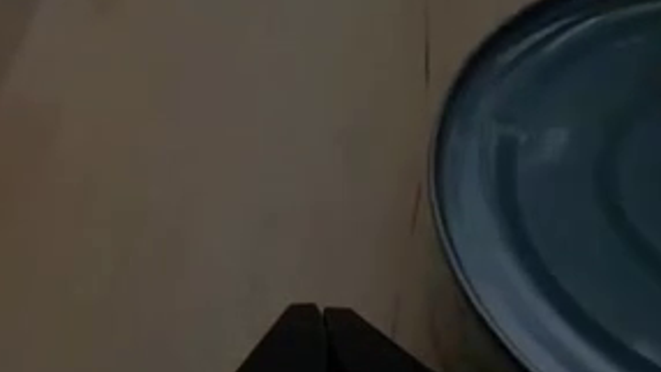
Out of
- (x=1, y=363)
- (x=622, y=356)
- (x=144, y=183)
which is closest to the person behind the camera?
(x=622, y=356)

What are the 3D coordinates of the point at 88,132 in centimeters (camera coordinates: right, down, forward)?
(-5.2, -1.1, 15.6)

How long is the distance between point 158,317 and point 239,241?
20 mm

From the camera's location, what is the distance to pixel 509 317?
10.1 centimetres

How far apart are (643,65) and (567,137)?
21mm

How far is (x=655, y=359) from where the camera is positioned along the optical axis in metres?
0.099

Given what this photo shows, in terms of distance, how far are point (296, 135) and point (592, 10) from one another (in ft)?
0.189

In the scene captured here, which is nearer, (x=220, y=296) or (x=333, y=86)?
(x=220, y=296)

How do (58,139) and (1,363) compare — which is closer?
(1,363)

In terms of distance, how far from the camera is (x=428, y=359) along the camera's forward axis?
0.118 m

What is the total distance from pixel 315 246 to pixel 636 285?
0.052 metres

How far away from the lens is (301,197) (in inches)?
5.53

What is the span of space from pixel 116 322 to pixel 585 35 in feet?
0.302

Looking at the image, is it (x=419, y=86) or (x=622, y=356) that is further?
(x=419, y=86)

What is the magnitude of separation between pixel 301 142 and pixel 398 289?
3.8 cm

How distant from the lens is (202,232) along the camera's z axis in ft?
0.450

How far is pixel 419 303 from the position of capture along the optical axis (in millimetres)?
125

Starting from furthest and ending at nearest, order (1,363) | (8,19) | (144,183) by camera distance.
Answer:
(8,19) → (144,183) → (1,363)

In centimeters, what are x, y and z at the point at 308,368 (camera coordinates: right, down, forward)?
(-0.3, 2.0, 8.3)

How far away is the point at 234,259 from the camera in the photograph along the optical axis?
13.3 cm

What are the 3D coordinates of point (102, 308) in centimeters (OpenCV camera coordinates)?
(-4.0, 2.2, 12.9)

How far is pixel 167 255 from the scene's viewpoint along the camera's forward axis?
13.4 centimetres

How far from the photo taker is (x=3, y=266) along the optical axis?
136 millimetres
